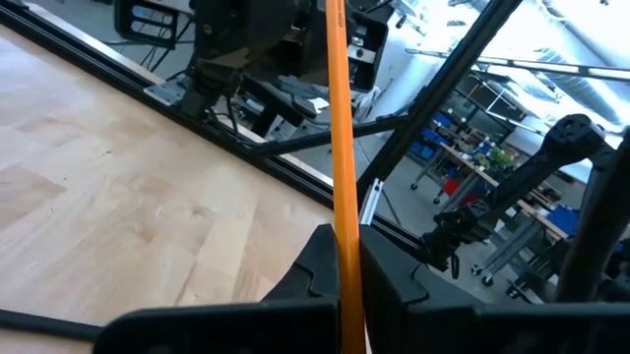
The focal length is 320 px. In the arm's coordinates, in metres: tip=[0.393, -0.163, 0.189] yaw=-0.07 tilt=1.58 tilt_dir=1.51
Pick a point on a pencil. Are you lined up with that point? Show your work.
Pencil: pixel (339, 147)
Spot straight below the gripper: below the picture
Offset right in the picture ≈ -0.022 m
Offset up in the picture ≈ -0.008 m (measured in the arm's xy plane; from this camera angle, the point appears above the landing spot)
Picture right, in the arm's axes = (cos(yaw), sin(yaw)) = (cos(-0.07), sin(-0.07)) = (0.998, -0.070)
Picture up, in the arm's axes = (-sin(yaw), cos(yaw)) = (0.070, 0.998)
Move = offset right × picture right + offset up × picture up = -0.022 × (0.998, -0.070) + (-0.008) × (0.070, 0.998) = (-0.023, -0.006) m
Goal = tip + move = (0.393, -0.163) + (-0.023, -0.006) = (0.370, -0.169) m
Length of the move = √((-0.023)² + (-0.006)²) = 0.024 m
Lined up (within 0.02 m)? 0.024 ≥ 0.02, so no
